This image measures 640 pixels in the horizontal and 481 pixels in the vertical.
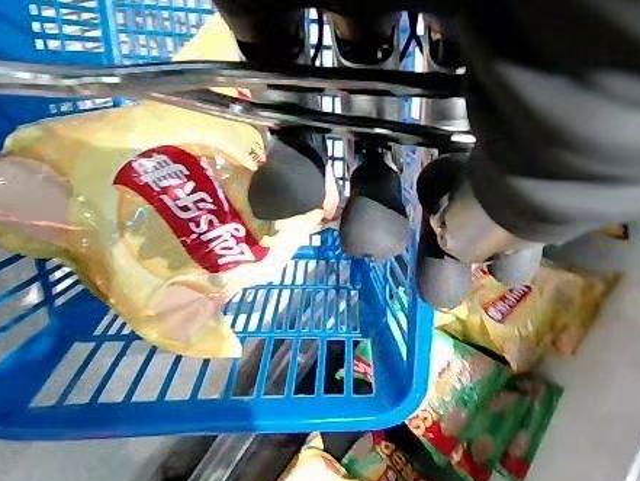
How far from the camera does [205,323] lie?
22.6 centimetres

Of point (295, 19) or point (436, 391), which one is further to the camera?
point (436, 391)

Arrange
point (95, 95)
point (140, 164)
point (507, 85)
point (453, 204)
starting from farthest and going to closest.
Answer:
point (140, 164) > point (95, 95) > point (453, 204) > point (507, 85)

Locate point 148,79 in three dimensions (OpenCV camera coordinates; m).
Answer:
(-0.040, -0.038, 0.117)

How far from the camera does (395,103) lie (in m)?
0.116

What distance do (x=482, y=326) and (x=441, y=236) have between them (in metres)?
0.592

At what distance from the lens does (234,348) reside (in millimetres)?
233

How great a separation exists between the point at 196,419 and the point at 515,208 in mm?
218

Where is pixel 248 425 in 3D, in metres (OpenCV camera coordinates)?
(-0.037, 0.098, 0.238)

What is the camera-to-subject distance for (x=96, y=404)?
0.848ft

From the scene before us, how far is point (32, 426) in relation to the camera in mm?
244

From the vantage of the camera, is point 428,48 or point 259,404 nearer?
point 428,48

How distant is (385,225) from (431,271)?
1.8 cm

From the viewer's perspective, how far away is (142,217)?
0.215 m

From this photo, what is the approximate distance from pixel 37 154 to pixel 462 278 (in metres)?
0.190

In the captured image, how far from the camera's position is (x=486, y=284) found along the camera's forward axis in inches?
26.89

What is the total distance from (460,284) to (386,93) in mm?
52

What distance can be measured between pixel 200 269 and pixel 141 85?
0.116 metres

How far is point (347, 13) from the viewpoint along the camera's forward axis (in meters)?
0.081

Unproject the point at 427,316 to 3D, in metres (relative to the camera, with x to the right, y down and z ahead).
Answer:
(0.055, 0.039, 0.222)

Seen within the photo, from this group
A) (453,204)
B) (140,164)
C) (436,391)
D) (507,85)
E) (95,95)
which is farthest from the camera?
(436,391)

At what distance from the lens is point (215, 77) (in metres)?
0.111

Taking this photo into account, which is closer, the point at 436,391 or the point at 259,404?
the point at 259,404
